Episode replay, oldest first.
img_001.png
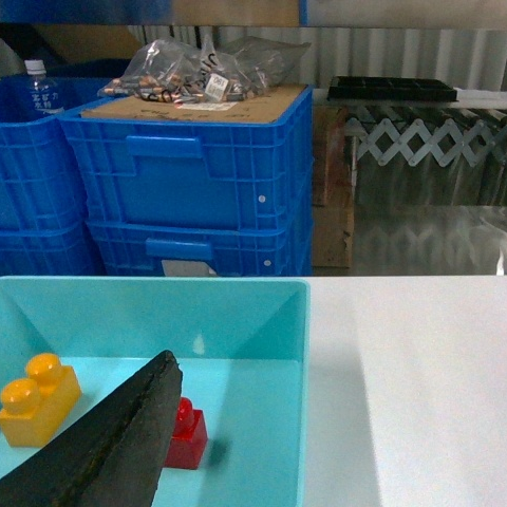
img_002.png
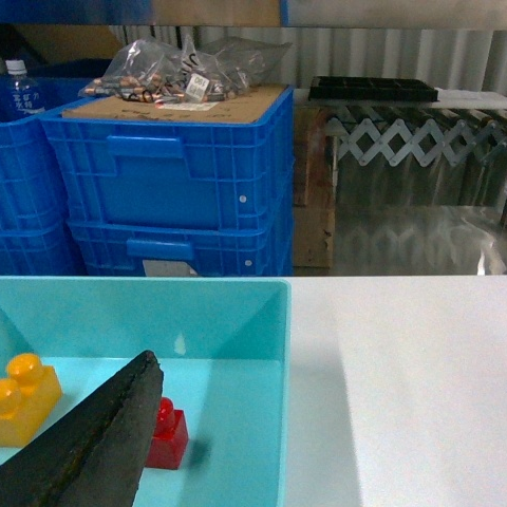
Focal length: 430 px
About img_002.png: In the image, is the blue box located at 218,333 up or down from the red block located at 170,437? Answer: Up
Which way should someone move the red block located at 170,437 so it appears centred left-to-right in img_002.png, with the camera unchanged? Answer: Right
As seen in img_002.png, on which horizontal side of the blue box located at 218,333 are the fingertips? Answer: Right
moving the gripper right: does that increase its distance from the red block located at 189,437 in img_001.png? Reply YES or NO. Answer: YES
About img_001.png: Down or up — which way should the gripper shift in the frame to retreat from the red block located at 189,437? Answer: Up
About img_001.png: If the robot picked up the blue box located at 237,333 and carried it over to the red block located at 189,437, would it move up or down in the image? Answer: Down
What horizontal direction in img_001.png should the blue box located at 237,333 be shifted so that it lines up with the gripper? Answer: Right
